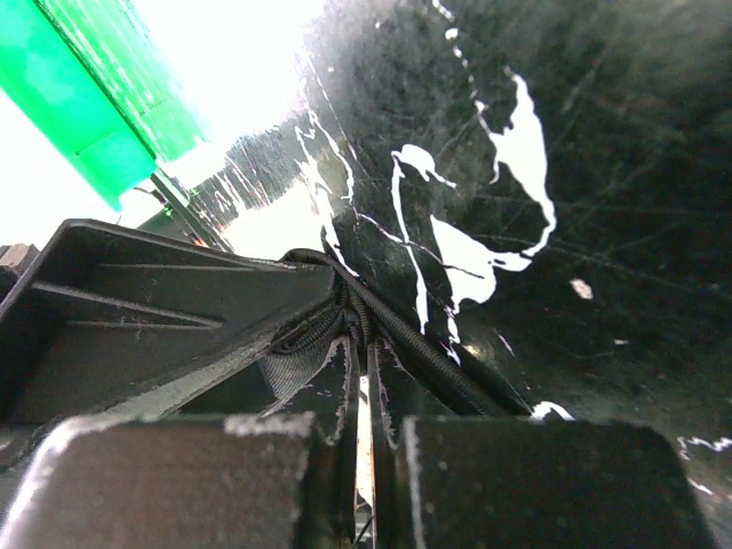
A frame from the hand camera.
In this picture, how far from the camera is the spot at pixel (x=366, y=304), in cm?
Depth: 13.4 cm.
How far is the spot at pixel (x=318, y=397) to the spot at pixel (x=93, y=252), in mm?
They're about 90 mm apart.
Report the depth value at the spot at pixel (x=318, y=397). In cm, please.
The depth is 8.9 cm.
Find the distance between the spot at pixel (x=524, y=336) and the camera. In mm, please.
Depth: 74 mm.
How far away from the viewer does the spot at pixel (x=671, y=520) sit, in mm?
I'd say 30 mm.
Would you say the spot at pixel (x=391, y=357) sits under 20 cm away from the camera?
yes
